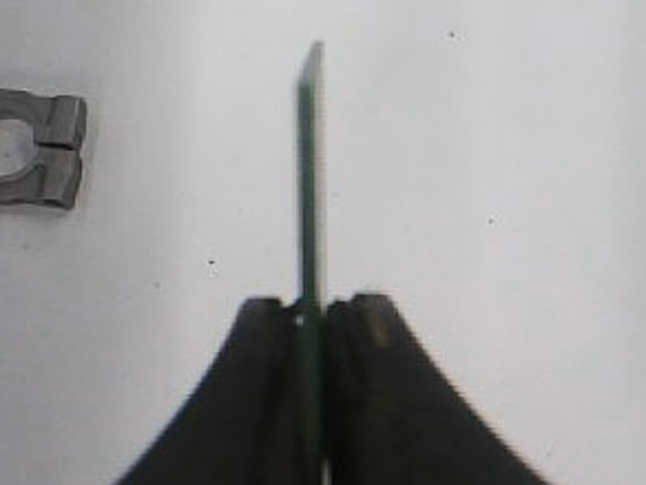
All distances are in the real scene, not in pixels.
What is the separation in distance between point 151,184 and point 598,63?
0.549 feet

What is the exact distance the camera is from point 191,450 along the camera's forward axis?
0.09 meters

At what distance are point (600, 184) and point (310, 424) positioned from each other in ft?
0.96

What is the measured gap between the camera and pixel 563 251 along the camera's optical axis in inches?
14.71

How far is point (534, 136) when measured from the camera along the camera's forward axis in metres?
0.39

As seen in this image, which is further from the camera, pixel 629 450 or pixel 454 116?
pixel 454 116

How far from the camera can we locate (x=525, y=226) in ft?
1.23

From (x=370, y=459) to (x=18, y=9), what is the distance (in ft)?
1.14

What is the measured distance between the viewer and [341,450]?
10.8 cm

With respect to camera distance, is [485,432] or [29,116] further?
[29,116]

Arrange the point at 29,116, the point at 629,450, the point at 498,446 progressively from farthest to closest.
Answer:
the point at 29,116, the point at 629,450, the point at 498,446

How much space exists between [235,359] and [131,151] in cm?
28.5

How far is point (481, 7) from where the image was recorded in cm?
39.9

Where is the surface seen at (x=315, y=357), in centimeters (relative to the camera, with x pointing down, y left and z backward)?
(1.2, 0.1, -11.6)

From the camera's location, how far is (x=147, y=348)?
367 millimetres

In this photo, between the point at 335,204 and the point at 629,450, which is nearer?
the point at 629,450

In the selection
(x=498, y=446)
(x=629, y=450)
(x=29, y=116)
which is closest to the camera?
(x=498, y=446)

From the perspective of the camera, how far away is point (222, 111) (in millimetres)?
389

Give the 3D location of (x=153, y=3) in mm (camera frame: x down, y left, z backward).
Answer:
(-90, 64, -402)

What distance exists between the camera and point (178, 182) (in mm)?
382

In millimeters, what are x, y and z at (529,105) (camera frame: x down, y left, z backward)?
(-49, -74, -388)

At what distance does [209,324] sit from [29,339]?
6.0 centimetres

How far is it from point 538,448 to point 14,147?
0.674ft
